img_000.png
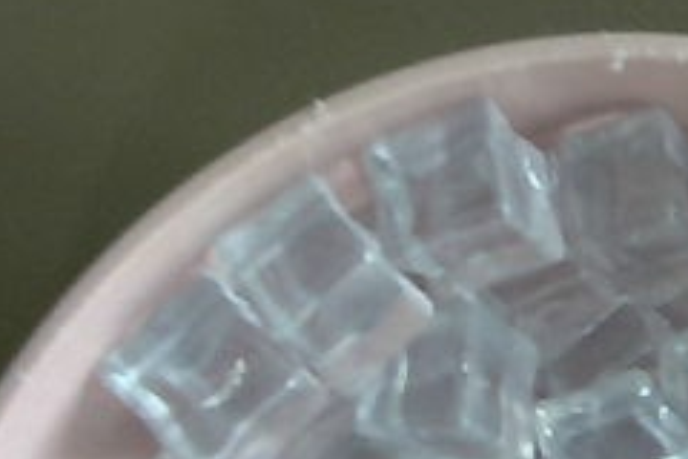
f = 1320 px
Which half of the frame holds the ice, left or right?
right
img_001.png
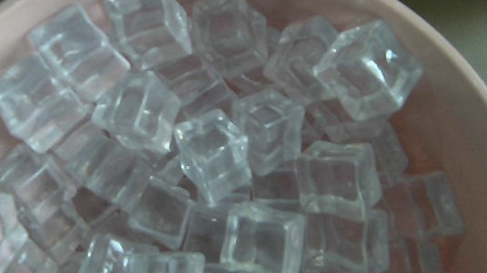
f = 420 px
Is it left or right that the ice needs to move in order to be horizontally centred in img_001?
right
